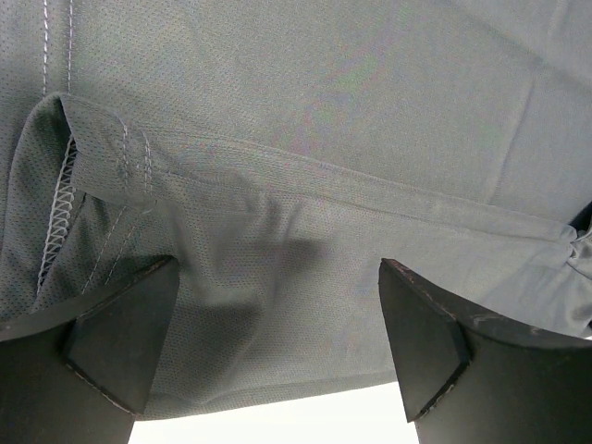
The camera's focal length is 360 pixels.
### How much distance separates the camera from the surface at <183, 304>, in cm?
16.0 cm.

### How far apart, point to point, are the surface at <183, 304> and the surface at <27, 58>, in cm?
Approximately 10.4 cm.

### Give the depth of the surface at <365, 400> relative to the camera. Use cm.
Roughly 24.5 cm.

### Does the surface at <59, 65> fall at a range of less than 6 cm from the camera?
Nope.

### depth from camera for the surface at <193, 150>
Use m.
Around 0.145 m.

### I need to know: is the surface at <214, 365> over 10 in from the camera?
Nope.

